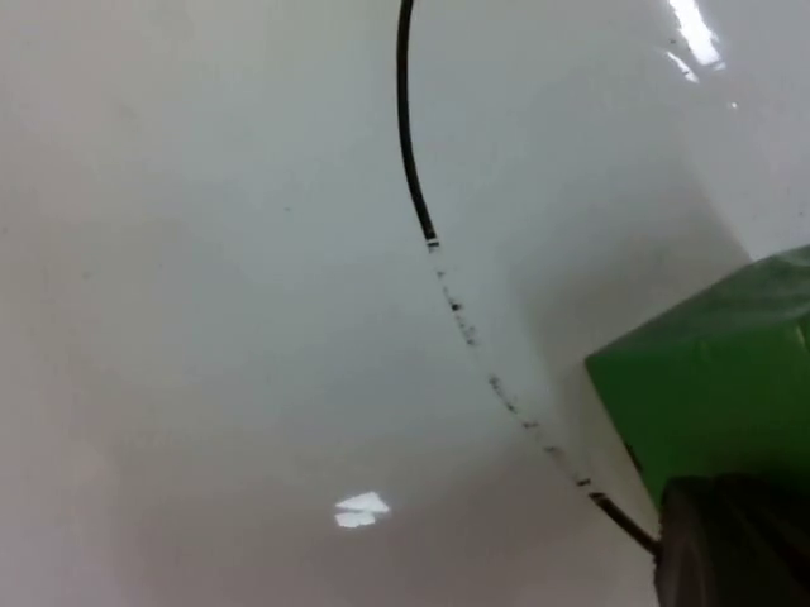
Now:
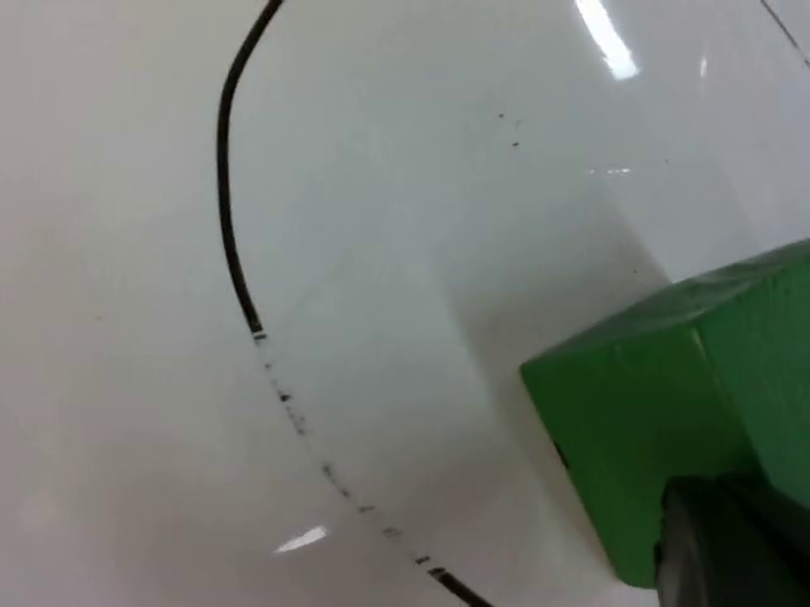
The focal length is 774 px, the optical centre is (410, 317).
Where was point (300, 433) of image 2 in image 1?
[469, 343]
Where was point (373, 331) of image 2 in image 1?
[542, 249]
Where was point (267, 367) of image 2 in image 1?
[440, 275]
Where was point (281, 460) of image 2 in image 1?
[450, 369]
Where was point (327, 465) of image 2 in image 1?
[493, 378]
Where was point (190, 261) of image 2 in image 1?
[370, 162]
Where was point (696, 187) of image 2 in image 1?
out of view
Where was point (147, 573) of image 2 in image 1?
[323, 464]
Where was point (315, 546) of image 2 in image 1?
[480, 457]
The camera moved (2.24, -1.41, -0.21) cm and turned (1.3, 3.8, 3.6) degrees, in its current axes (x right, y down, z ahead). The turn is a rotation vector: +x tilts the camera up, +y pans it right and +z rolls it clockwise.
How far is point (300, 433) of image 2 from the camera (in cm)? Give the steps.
In image 1: (469, 343)
Lens distortion: small
Without the rotation = (469, 343) rotated by (-1.3, -3.8, -3.6) degrees = (420, 358)
Parallax in x = 420 - 300 = 120 px
Pixels from centre = 420 - 410 = 10 px
Depth = (focal length * move right - pixels from centre * move ahead) / parallax = (774 * 2.24 - 10 * (-0.21)) / 120 = (1733.76 - (-2.1)) / 120 = 1735.86 / 120 = 14.5 cm
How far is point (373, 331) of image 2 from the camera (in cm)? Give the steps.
In image 1: (542, 249)
Lens distortion: small
Without the rotation = (542, 249) rotated by (-1.3, -3.8, -3.6) degrees = (486, 261)
Parallax in x = 486 - 373 = 113 px
Pixels from centre = 486 - 410 = 76 px
Depth = (focal length * move right - pixels from centre * move ahead) / parallax = (774 * 2.24 - 76 * (-0.21)) / 113 = (1733.76 - (-15.96)) / 113 = 1749.72 / 113 = 15.5 cm
